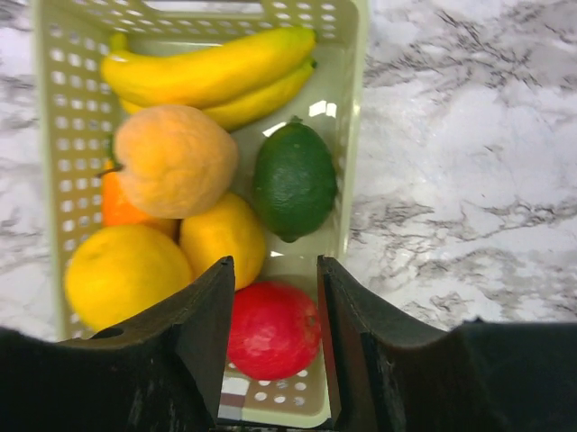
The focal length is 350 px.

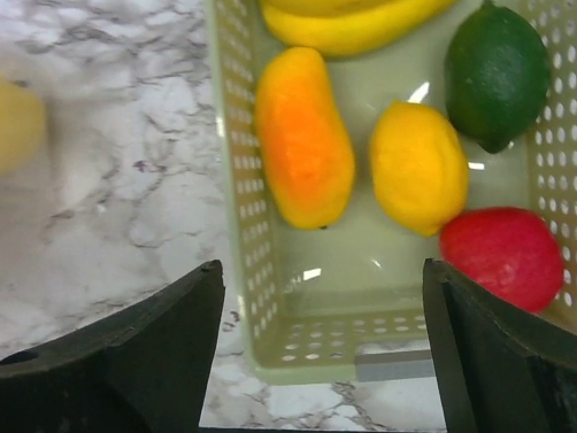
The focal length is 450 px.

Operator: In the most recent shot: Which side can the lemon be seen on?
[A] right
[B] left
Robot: A
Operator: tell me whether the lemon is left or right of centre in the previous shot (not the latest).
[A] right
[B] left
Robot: B
